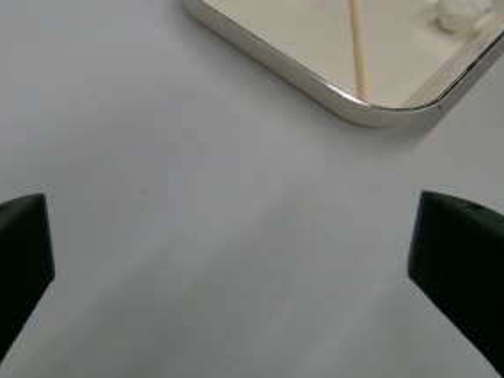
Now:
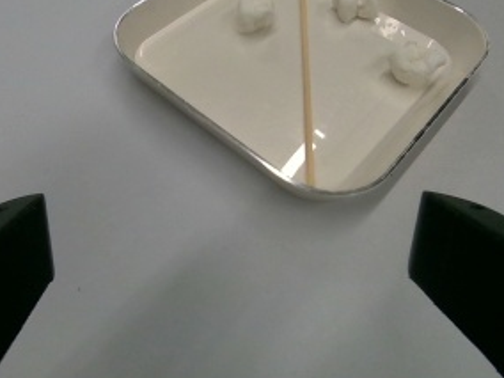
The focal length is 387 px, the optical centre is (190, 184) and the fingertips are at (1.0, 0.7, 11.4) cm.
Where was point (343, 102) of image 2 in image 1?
[391, 44]
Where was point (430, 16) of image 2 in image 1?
out of view
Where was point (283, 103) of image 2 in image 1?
[333, 43]
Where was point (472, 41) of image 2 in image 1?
out of view
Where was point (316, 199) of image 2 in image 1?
[367, 124]
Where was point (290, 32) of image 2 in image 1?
out of view
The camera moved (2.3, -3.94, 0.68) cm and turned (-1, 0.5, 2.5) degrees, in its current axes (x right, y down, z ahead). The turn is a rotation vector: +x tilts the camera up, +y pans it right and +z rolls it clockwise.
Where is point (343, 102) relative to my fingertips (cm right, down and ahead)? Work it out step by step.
In image 1: (391, 44)
Lens distortion: small
With the camera's turn undone = (391, 44) rotated by (1, -0.5, -2.5) degrees = (382, 28)
Shift in y = 28 - 102 = -74 px
Pixels from centre = 28 - 184 = -156 px
Depth = (focal length * move down - pixels from centre * move ahead) / shift = (387 * (-3.94) - (-156) * 0.68) / (-74) = (-1524.78 - (-106.08)) / (-74) = -1418.7 / (-74) = 19.2 cm
Right of the camera = (x - centre x) * depth / focal length = (343 - 190) * 19.2 / 387 = 7.6 cm
Down from the camera = (y - centre y) * depth / focal length = (102 - 184) * 19.2 / 387 = -4.1 cm
From the fingertips = (right, down, depth) - fingertips = (7.6, -4.1, 19.2) - (1.0, 0.7, 11.4) = (6.6, -4.8, 7.8) cm
Would closing now pinch that exact spot? no
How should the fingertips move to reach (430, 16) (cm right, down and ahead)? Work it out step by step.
In image 1: out of view, so can't triangulate
Depth: about 21.1 cm
Right of the camera: about 13.3 cm
Down from the camera: about -9.3 cm
From the fingertips = (right, down, depth) - fingertips = (13.3, -9.3, 21.1) - (1.0, 0.7, 11.4) = (12.3, -10.0, 9.7) cm
Would closing now pinch that exact spot? no
